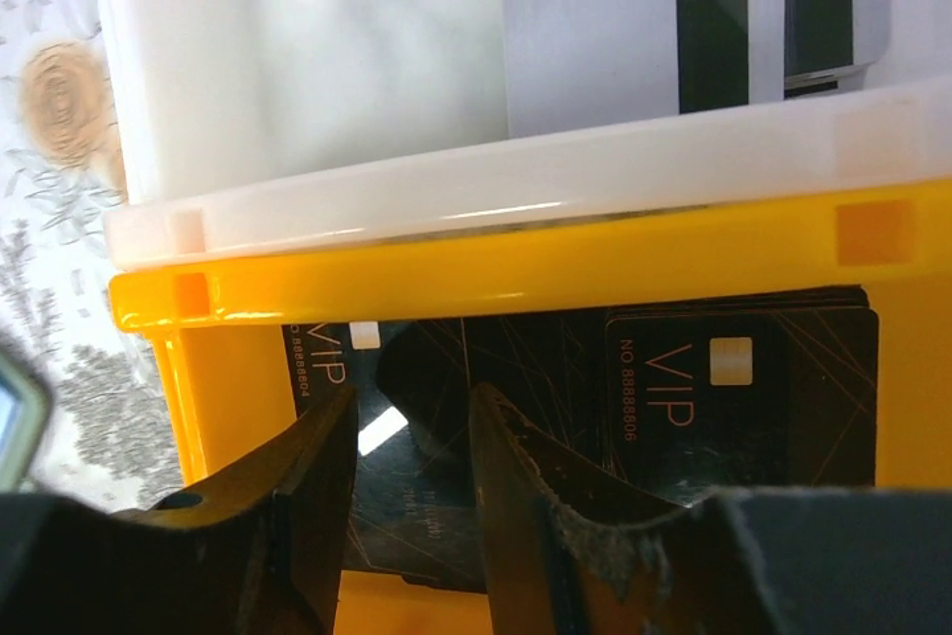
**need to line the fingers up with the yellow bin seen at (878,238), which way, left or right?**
Right, that's it.

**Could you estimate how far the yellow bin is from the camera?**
Its depth is about 8.3 centimeters.

